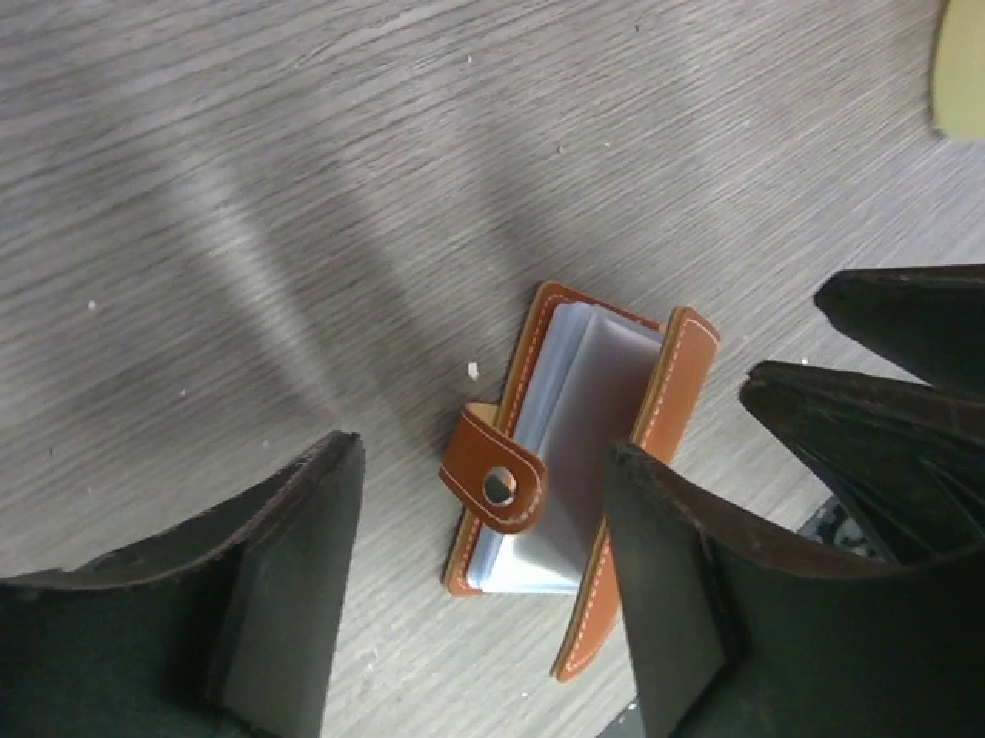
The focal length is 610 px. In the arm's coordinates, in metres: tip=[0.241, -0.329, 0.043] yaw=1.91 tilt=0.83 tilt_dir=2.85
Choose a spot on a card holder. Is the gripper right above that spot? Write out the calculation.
Card holder: at (484, 452)
Going straight down, the gripper lands at: (424, 415)
Gap right in the image: about 0.007 m
Gap up in the image: about -0.007 m
Image right, in the arm's axes = (cos(yaw), sin(yaw)) = (cos(1.91), sin(1.91)) = (-0.333, 0.943)
Image up, in the arm's axes = (-sin(yaw), cos(yaw)) = (-0.943, -0.333)
Move = gap right * image right + gap up * image up = 0.007 * (-0.333, 0.943) + (-0.007) * (-0.943, -0.333) = (0.004, 0.009) m
Target = tip + move = (0.241, -0.329) + (0.004, 0.009) = (0.245, -0.320) m
Distance to move = sqrt(0.004^2 + 0.009^2) = 0.010 m
Lined up (within 0.02 m)? 0.010 < 0.02, so yes
